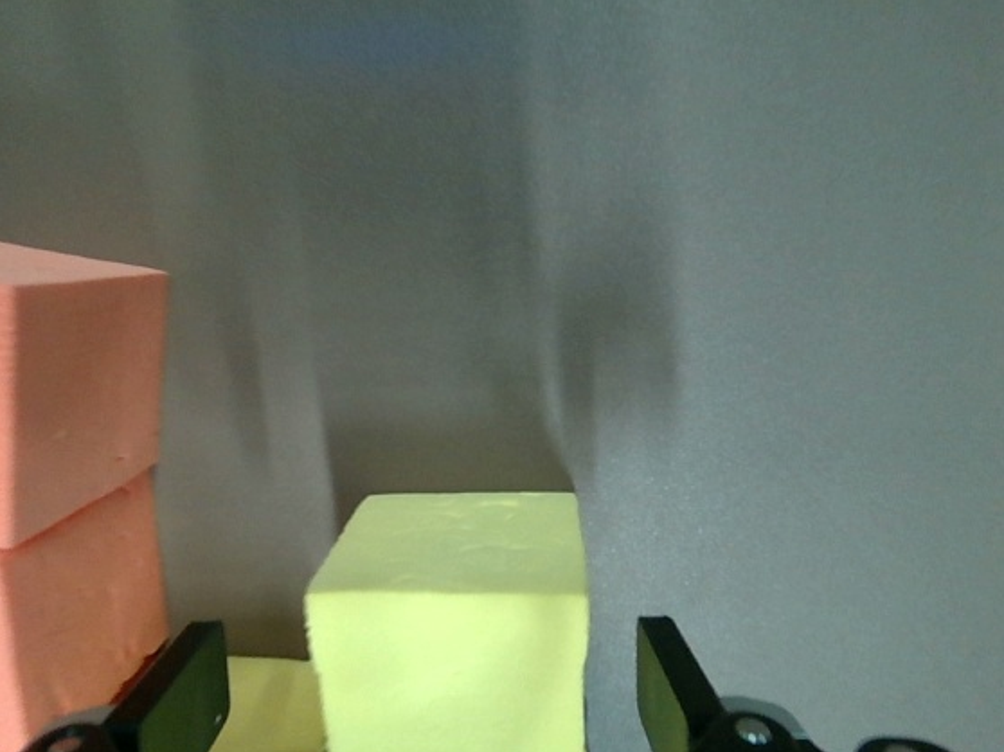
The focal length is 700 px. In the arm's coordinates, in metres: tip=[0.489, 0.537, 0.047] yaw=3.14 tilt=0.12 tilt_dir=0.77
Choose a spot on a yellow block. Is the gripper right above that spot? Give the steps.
Yellow block: pixel (448, 630)
Going straight down, the gripper lands at: (433, 626)
Gap right in the image ≈ 0.006 m
Gap up in the image ≈ 0.012 m
Image right, in the arm's axes = (cos(yaw), sin(yaw)) = (cos(3.14), sin(3.14)) = (-1.000, 0.002)
Image up, in the arm's axes = (-sin(yaw), cos(yaw)) = (-0.002, -1.000)
Move = gap right × image right + gap up × image up = 0.006 × (-1.000, 0.002) + 0.012 × (-0.002, -1.000) = (-0.006, -0.012) m
Target = tip + move = (0.489, 0.537) + (-0.006, -0.012) = (0.483, 0.525) m
Length of the move = √((-0.006)² + (-0.012)²) = 0.013 m
Lined up (within 0.02 m)? 0.013 < 0.02, so yes
